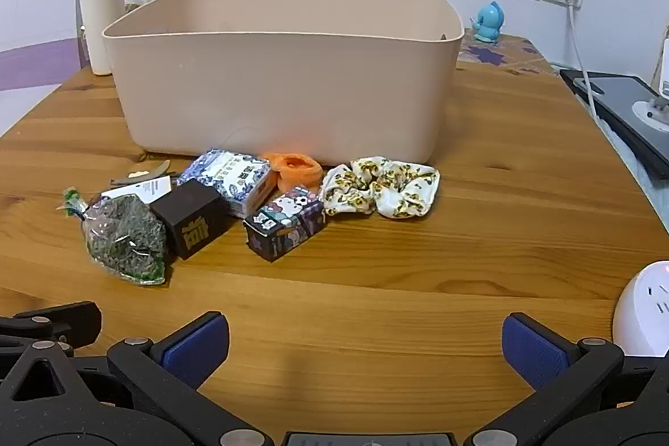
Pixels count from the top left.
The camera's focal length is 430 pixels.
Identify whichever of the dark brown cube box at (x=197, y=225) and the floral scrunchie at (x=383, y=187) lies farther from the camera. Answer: The floral scrunchie.
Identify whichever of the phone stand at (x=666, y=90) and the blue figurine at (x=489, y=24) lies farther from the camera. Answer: The blue figurine.
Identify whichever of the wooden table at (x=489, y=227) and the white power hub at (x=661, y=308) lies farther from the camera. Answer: The wooden table.
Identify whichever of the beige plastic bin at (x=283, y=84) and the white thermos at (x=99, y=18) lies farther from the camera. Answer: The white thermos.
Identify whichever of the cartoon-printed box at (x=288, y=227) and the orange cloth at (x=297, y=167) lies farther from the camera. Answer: The orange cloth.
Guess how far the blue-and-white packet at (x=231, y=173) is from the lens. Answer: 0.297 metres.
